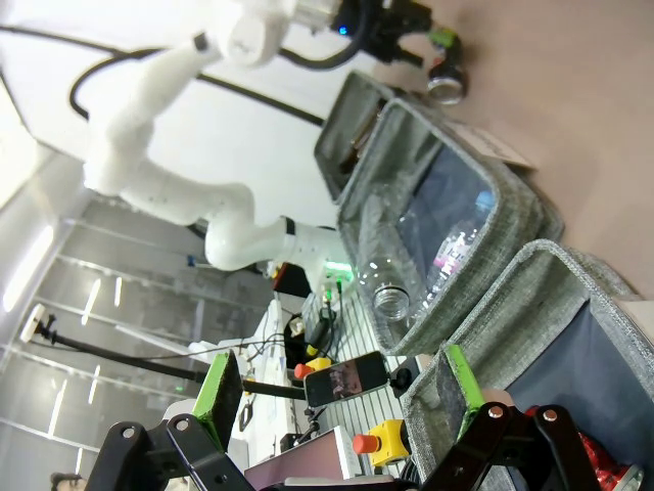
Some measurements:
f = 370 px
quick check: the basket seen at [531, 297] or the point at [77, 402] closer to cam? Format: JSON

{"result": "basket seen at [531, 297]"}

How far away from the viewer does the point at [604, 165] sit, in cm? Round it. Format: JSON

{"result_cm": 28}

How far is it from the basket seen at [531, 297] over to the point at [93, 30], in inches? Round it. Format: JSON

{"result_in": 61}

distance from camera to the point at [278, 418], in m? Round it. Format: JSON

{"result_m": 0.98}

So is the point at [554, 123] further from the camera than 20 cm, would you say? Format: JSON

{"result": true}

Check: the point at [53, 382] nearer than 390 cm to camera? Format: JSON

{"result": true}

